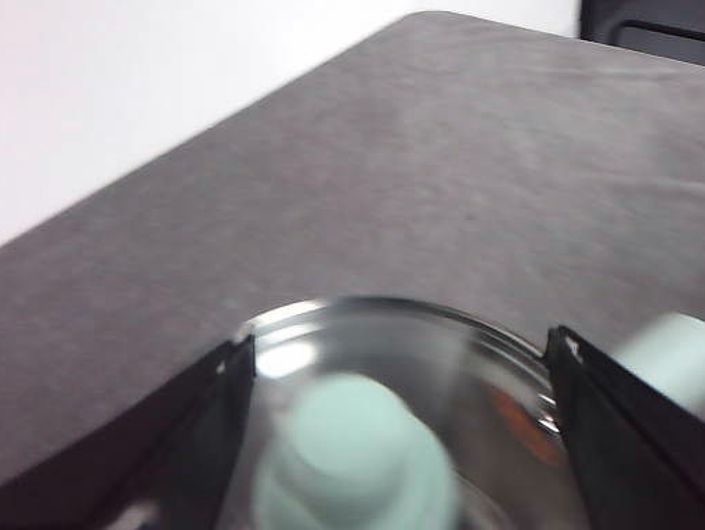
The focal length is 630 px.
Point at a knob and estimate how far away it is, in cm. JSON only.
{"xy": [351, 455], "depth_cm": 14.4}
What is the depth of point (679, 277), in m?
0.439
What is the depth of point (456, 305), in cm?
42.4
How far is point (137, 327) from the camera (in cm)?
41.5
